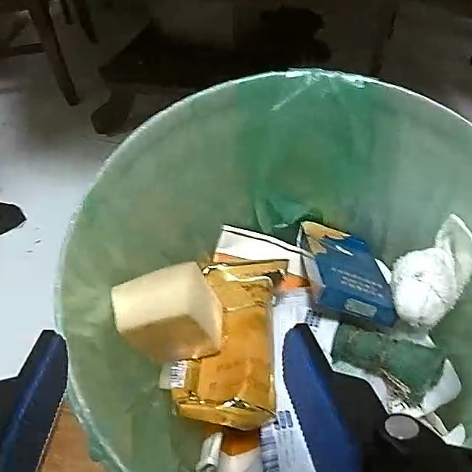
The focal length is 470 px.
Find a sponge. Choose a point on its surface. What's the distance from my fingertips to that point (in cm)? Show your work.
Where the fingertips would meet: pixel (176, 348), depth: about 13.1 cm
Sponge: pixel (169, 310), depth: about 21.9 cm
Ahead = object depth - fingertip depth = 21.9 - 13.1 = 8.8 cm
Right of the fingertips: about -0.3 cm
Down from the fingertips: about 0.5 cm
Straight-line distance = sqrt(ahead^2 + right^2 + down^2) = sqrt(8.8^2 + (-0.3)^2 + 0.5^2) = 8.8 cm
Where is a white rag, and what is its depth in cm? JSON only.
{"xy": [431, 276], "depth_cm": 24.0}
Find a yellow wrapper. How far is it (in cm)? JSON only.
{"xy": [241, 356], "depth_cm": 23.1}
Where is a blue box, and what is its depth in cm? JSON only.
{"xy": [347, 284], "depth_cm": 26.0}
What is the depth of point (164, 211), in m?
0.271
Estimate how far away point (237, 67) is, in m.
1.107
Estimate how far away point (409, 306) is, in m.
0.240
